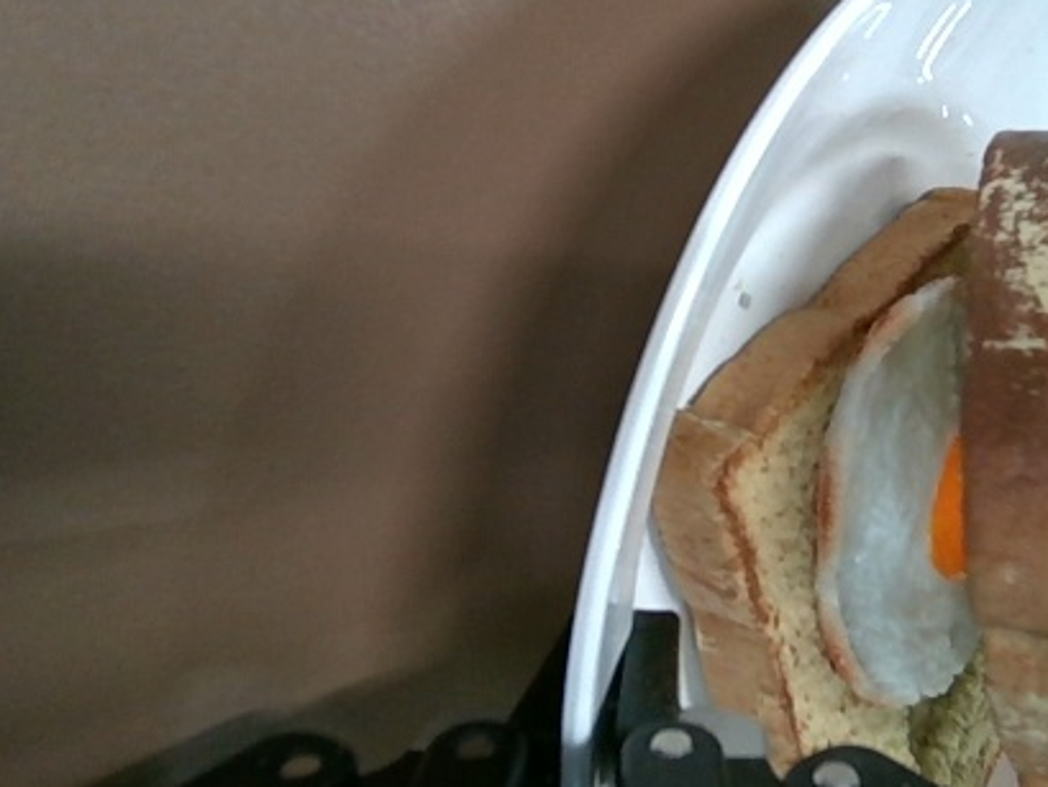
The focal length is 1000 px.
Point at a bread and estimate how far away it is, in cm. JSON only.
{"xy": [1039, 403], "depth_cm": 14.3}
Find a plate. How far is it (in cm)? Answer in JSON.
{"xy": [959, 44], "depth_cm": 19.1}
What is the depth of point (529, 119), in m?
0.138
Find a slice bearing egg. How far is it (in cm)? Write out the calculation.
Pixel: (898, 621)
Edge pixels: (884, 313), (900, 703)
Span in the image = √((900 − 884)² + (703 − 313)²) = 390 px
Physical span ≈ 7.4 cm
Distance from the camera = focal length × physical span ÷ span in the image = 1000 × 7.4 ÷ 390 = 19.0 cm
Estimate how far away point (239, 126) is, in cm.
10.4
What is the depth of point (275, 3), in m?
0.105
